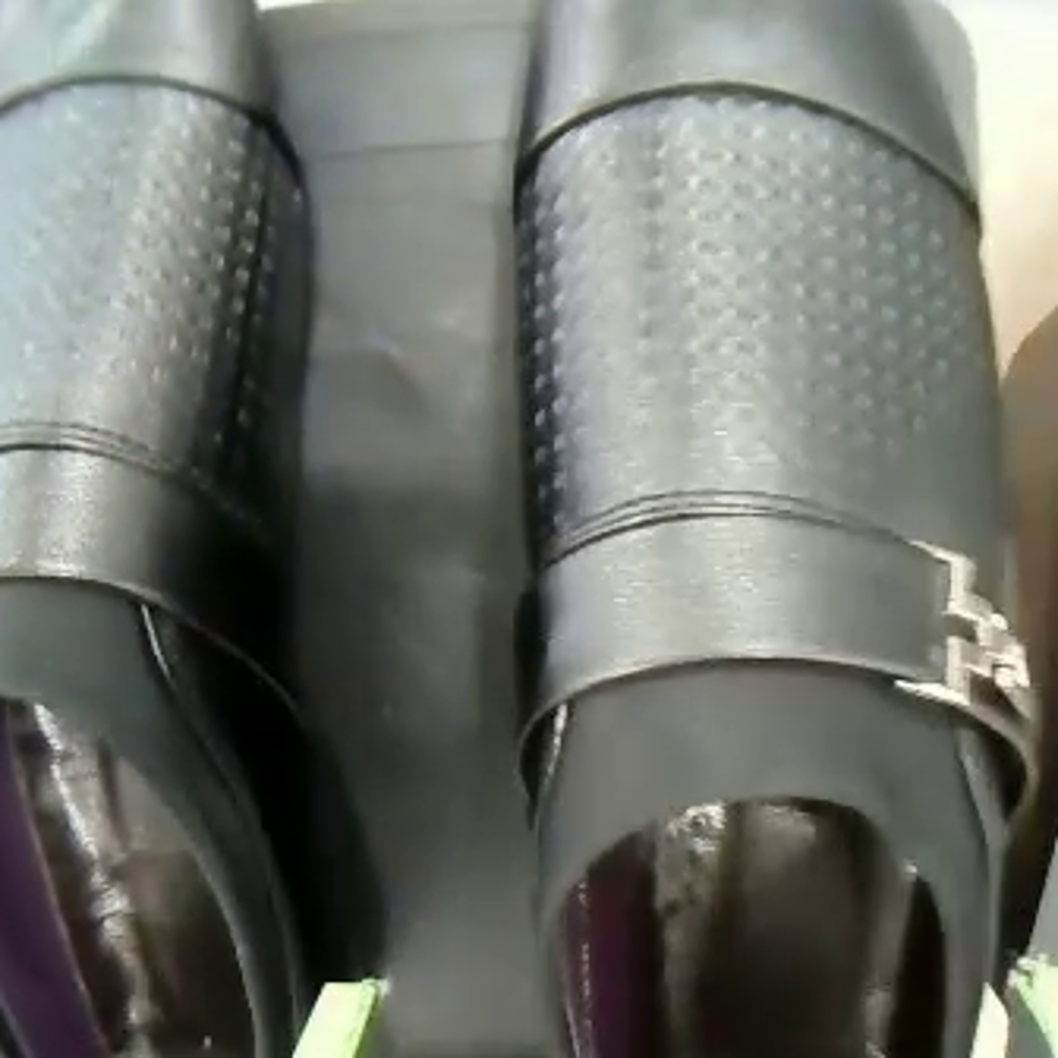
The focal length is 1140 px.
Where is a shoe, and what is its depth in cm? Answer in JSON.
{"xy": [779, 678], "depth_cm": 14.6}
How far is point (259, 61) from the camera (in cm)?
18.1
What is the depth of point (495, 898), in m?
0.26
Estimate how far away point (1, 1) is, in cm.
16.0
